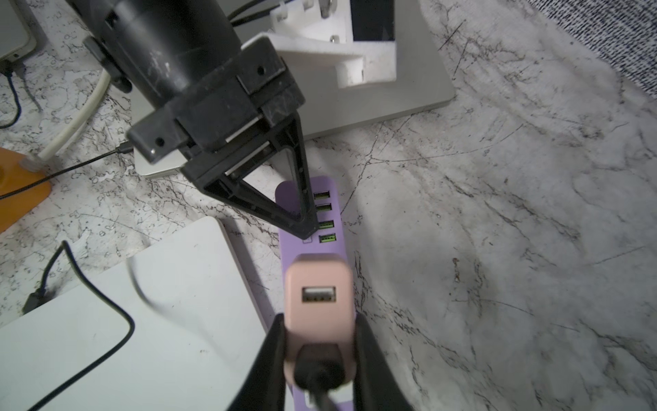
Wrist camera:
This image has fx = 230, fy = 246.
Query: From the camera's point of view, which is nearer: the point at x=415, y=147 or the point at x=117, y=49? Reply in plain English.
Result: The point at x=117, y=49 sits closer.
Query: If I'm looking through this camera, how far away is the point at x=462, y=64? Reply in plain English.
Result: 0.249 metres from the camera.
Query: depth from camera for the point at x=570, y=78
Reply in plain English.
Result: About 0.247 metres from the camera.
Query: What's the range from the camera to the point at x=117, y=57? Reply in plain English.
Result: It's roughly 0.094 metres from the lens.
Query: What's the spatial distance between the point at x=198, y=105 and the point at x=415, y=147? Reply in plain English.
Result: It's about 0.196 metres.
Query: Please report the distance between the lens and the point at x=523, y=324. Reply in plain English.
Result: Depth: 0.191 metres.
